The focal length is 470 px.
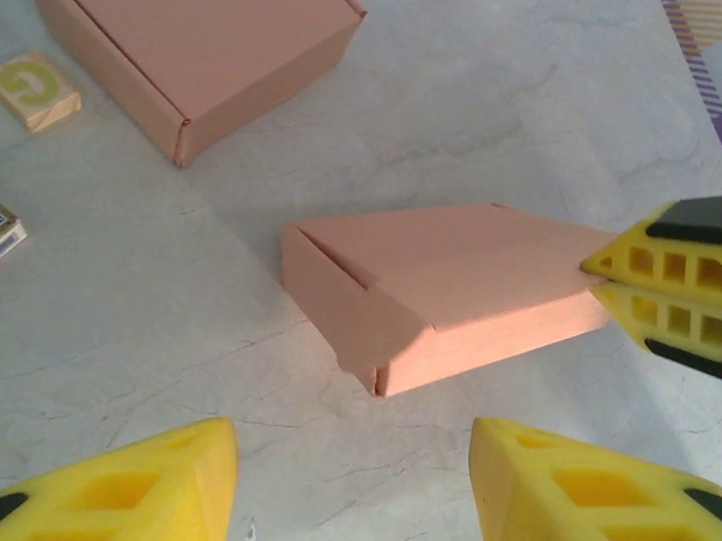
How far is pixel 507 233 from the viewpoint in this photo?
0.248 meters

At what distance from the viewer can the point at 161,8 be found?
0.234m

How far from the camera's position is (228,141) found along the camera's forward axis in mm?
278

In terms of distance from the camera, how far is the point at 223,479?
0.276 feet

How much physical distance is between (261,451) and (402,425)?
0.084m

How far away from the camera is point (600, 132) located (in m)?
0.446

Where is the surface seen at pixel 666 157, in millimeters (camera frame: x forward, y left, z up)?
(484, -313, 116)

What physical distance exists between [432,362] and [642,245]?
0.279 ft

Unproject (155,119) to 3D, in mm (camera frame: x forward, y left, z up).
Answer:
(235, 105, 77)

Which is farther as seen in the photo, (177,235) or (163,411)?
(177,235)

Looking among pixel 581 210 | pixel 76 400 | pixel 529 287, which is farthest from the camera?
pixel 581 210

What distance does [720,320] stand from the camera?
15.4 centimetres

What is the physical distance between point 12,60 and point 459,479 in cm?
32.9

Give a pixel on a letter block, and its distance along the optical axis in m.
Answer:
(32, 87), 0.225 m

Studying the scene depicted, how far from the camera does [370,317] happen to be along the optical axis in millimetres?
183

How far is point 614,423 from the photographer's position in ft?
1.147

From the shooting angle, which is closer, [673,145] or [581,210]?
[581,210]

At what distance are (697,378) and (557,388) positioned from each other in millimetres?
164
